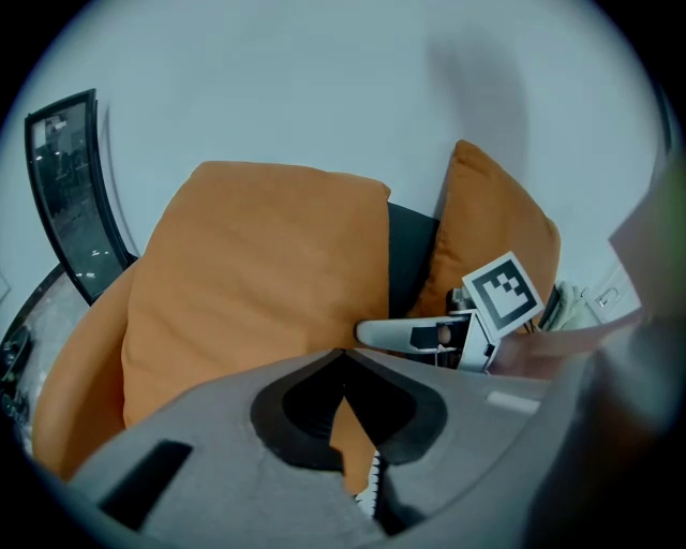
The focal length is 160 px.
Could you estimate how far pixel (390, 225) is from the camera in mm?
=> 310
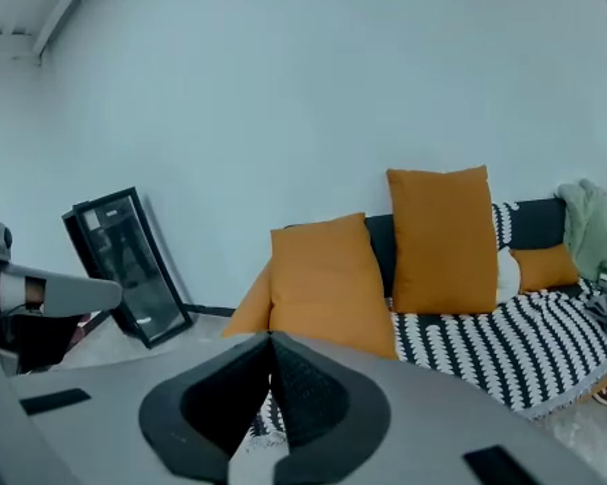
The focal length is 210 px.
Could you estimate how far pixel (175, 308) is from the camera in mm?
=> 1246
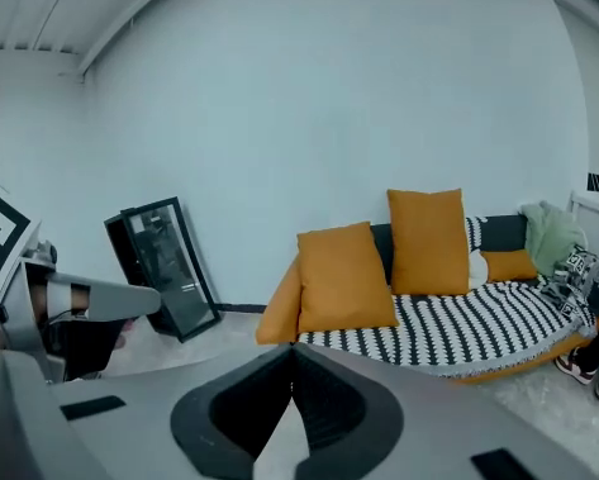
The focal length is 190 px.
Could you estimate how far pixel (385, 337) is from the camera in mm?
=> 641
